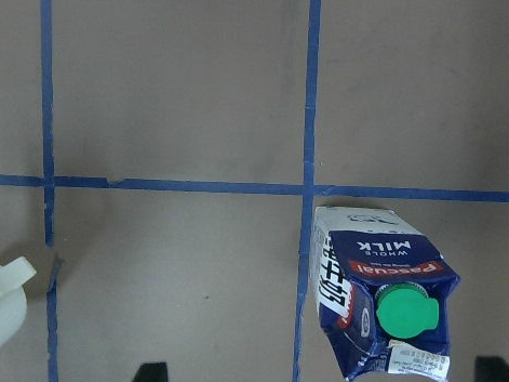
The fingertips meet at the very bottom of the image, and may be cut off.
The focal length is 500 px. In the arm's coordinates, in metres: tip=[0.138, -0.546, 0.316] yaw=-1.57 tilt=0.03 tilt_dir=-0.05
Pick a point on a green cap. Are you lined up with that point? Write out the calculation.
Green cap: at (406, 313)
Going straight down, the gripper lands at: (294, 221)
Gap right in the picture ≈ 0.060 m
Gap up in the picture ≈ -0.026 m
Picture right, in the arm's axes = (cos(yaw), sin(yaw)) = (cos(-1.57), sin(-1.57)) = (0.001, -1.000)
Picture up, in the arm's axes = (-sin(yaw), cos(yaw)) = (1.000, 0.001)
Move = gap right · picture right + gap up · picture up = 0.060 · (0.001, -1.000) + (-0.026) · (1.000, 0.001) = (-0.026, -0.060) m
New position = tip + move = (0.138, -0.546) + (-0.026, -0.060) = (0.112, -0.606) m
Distance to move = √((-0.026)² + (-0.060)²) = 0.065 m
Lined up (within 0.02 m)? 0.065 ≥ 0.02, so no
